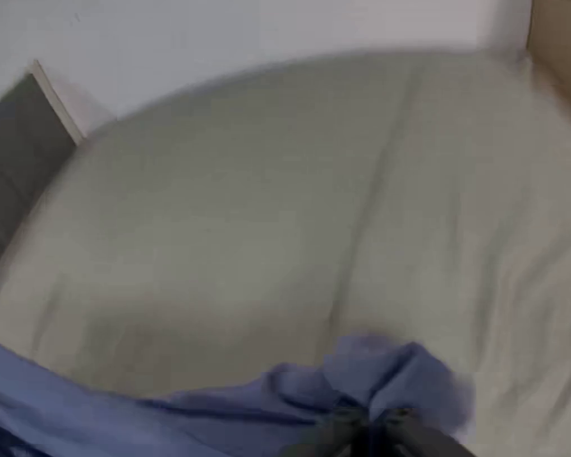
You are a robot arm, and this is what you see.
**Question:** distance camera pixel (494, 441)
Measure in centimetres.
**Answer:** ~16.7cm

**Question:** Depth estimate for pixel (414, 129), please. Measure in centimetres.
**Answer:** ~44.0cm

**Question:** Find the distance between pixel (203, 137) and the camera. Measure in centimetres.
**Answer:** ~63.3cm

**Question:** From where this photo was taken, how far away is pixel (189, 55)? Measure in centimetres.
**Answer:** ~84.0cm

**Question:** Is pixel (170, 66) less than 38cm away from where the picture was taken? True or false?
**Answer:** false

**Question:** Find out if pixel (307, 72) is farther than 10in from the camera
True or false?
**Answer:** true

